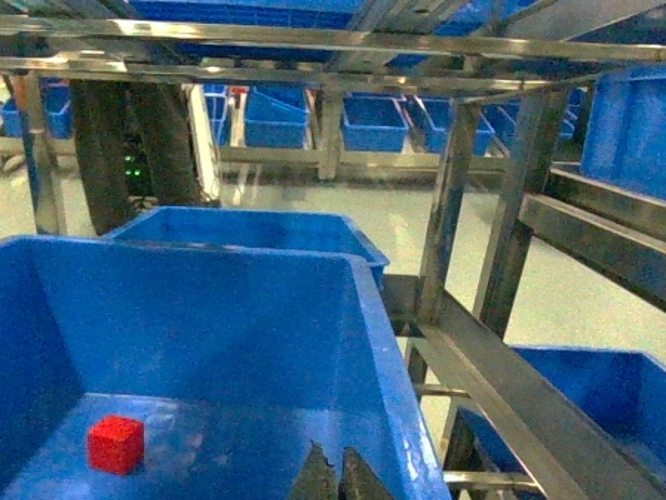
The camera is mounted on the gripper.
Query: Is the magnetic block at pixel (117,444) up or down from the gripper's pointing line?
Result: Down.
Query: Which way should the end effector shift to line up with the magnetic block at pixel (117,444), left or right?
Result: Left.
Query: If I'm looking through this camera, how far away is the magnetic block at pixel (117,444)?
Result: 0.502m.
